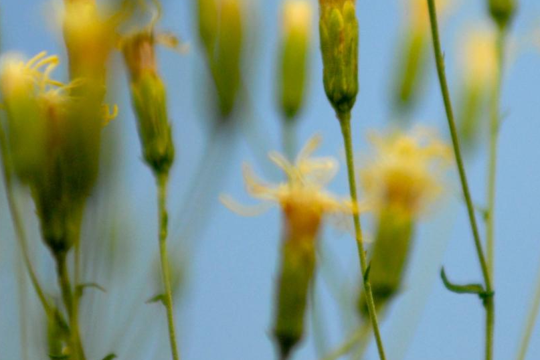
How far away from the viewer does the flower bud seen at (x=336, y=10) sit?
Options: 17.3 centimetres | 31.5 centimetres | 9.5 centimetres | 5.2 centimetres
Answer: 17.3 centimetres
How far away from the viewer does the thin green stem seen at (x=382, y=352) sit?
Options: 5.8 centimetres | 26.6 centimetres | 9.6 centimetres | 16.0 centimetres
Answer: 16.0 centimetres
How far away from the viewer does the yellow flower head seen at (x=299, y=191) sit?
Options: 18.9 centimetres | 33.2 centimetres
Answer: 18.9 centimetres
